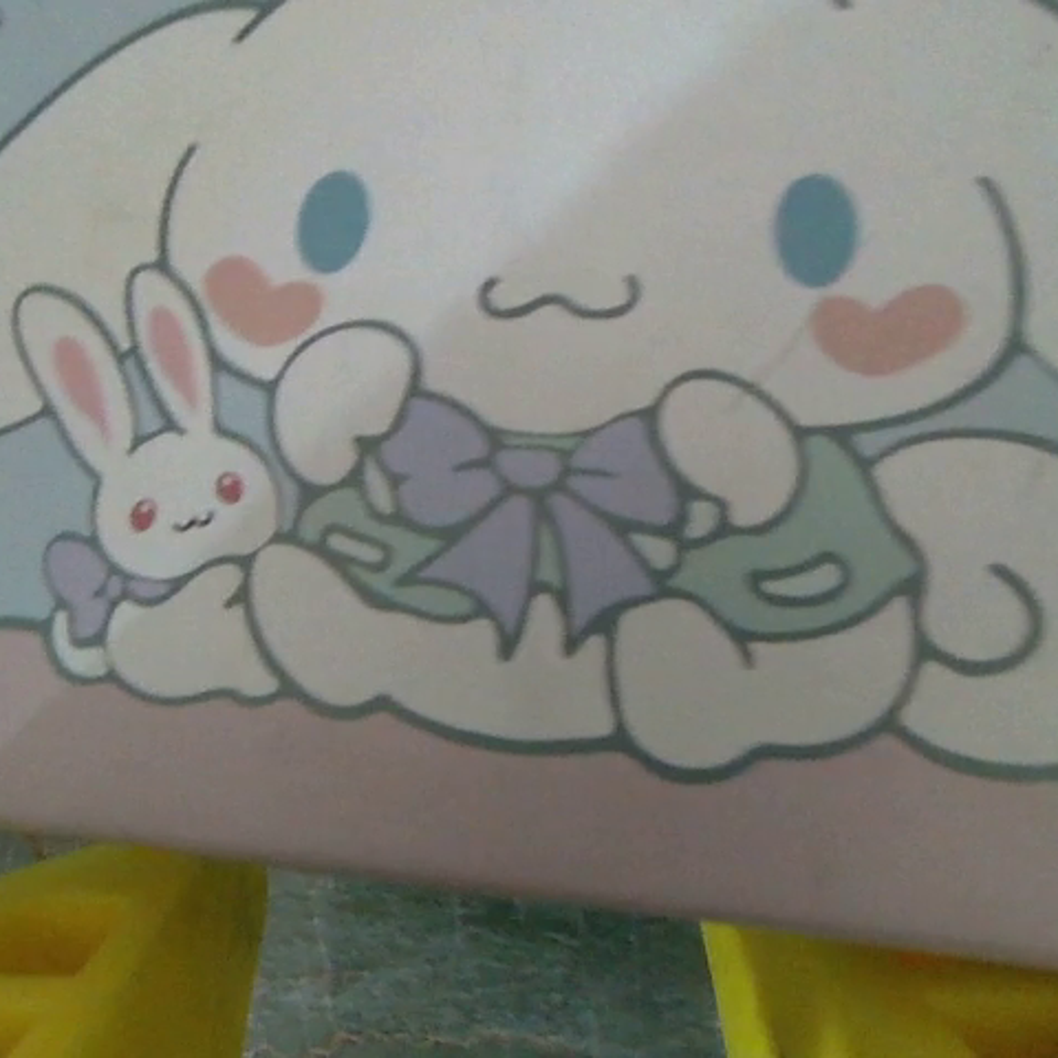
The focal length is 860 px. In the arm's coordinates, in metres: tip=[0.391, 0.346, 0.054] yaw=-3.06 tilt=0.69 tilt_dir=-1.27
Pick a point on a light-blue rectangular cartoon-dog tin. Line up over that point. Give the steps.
Light-blue rectangular cartoon-dog tin: pixel (536, 441)
Where the gripper would land: (481, 845)
Gap right in the image ≈ 0.011 m
Gap up in the image ≈ 0.031 m
Image right, in the arm's axes = (cos(yaw), sin(yaw)) = (cos(-3.06), sin(-3.06)) = (-0.997, -0.082)
Image up, in the arm's axes = (-sin(yaw), cos(yaw)) = (0.082, -0.997)
Move = gap right × image right + gap up × image up = 0.011 × (-0.997, -0.082) + 0.031 × (0.082, -0.997) = (-0.008, -0.032) m
New position = tip + move = (0.391, 0.346) + (-0.008, -0.032) = (0.383, 0.314) m
Length of the move = √((-0.008)² + (-0.032)²) = 0.033 m
Lined up already (within 0.02 m)? 0.033 ≥ 0.02, so no
